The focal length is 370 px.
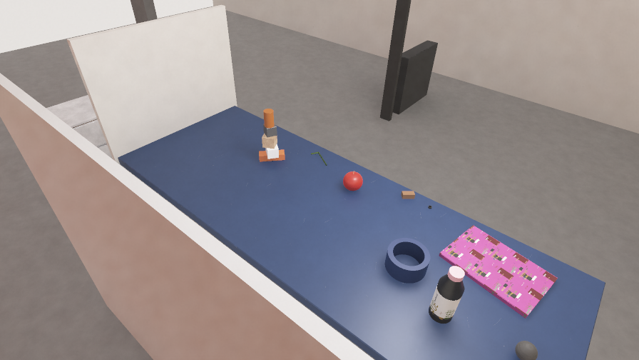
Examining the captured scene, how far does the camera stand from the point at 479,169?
7.627 ft

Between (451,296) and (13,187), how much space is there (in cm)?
236.9

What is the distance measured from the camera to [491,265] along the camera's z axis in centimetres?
93.1

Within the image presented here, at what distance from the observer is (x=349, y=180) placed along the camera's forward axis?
44.33 inches

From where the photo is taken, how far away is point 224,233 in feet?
3.296

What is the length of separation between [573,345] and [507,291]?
0.510 feet

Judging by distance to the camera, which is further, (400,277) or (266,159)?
(266,159)

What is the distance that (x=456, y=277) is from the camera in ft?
2.412

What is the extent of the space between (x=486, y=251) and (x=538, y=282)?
131 mm

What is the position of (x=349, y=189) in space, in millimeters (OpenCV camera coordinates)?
(93, 29, 1142)

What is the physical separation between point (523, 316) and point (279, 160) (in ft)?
2.708

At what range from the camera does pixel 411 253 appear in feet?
3.134

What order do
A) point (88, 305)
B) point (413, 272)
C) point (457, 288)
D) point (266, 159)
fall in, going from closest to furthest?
point (457, 288), point (413, 272), point (266, 159), point (88, 305)

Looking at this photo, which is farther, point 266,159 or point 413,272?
point 266,159

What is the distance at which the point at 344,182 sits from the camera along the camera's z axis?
1.139 m

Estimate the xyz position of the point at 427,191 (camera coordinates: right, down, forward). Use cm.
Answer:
(61.9, 6.7, 214.1)

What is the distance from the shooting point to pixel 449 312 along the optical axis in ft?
2.587

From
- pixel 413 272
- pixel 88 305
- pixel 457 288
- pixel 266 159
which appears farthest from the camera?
pixel 88 305

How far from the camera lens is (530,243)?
184.7 centimetres

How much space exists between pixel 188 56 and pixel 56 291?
112.9 cm

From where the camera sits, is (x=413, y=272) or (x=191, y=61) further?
(x=191, y=61)

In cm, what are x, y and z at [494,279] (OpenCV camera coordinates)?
(42.1, 23.9, 89.8)

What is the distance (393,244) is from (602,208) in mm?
1799
